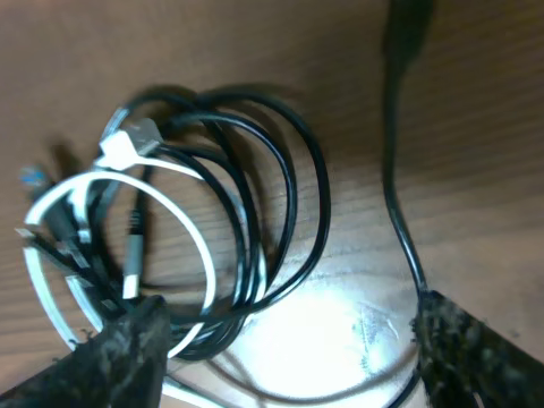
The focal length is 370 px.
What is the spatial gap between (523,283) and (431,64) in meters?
0.102

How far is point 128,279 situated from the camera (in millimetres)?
183

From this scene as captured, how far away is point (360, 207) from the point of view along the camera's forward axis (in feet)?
0.538

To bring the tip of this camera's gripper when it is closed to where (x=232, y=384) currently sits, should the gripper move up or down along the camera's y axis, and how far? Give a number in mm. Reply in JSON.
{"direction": "down", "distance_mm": 58}

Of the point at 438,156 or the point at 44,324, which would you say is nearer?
the point at 438,156

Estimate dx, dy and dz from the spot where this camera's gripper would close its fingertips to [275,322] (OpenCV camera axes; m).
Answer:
(-0.001, 0.023, 0.084)

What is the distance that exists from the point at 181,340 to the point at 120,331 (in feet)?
0.334

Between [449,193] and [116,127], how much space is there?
0.157 meters

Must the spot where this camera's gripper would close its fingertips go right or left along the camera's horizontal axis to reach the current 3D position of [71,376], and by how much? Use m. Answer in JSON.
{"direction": "left", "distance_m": 0.037}

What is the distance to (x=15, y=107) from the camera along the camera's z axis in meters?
0.192

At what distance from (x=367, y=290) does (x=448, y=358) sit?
0.083 m

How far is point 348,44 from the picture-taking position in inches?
6.16

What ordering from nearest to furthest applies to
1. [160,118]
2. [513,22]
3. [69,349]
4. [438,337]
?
[438,337], [513,22], [160,118], [69,349]

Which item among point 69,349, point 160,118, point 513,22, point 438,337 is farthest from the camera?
point 69,349

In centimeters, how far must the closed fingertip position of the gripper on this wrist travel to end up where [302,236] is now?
7.9

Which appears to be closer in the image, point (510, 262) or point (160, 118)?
point (510, 262)

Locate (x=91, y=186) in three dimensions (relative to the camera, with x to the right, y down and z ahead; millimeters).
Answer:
(-86, -8, 177)

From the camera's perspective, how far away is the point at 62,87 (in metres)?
0.186

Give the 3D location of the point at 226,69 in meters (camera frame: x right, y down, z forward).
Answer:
(-0.021, -0.061, 0.168)

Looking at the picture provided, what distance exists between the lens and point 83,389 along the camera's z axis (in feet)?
0.211

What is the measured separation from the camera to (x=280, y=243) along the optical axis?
0.171m

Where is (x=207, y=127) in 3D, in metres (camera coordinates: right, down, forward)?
(-0.029, -0.035, 0.169)

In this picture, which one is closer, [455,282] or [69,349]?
[455,282]

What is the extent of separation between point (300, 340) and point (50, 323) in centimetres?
13.8

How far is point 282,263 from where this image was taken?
173 millimetres

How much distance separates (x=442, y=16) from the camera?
148 mm

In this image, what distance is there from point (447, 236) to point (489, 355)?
98mm
